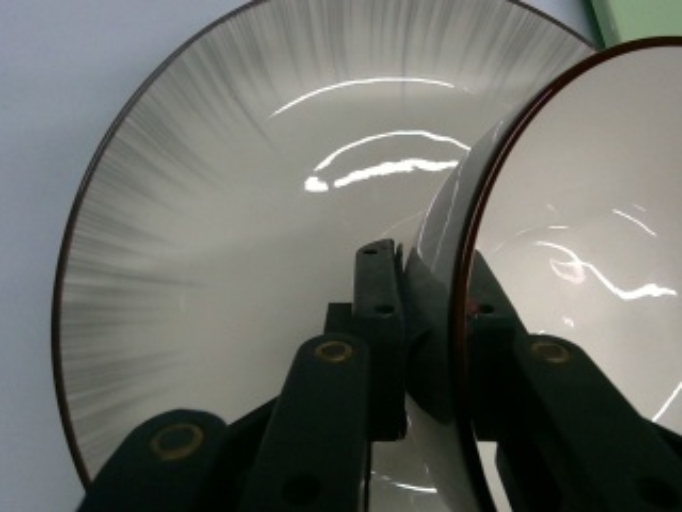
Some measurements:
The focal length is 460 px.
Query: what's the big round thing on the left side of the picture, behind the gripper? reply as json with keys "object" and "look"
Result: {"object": "plate", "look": "off-white and glossy with grey streaks near a dark rim"}
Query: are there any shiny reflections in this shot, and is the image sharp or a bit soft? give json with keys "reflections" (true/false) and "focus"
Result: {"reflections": true, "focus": "a bit soft"}
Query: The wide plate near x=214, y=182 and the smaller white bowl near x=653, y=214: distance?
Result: That's roughly 17.1 centimetres.
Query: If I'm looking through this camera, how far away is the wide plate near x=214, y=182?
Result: About 19.4 centimetres from the camera.
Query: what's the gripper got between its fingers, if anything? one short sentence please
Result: it's gripping the rim of a bowl that's white inside and grey outside.
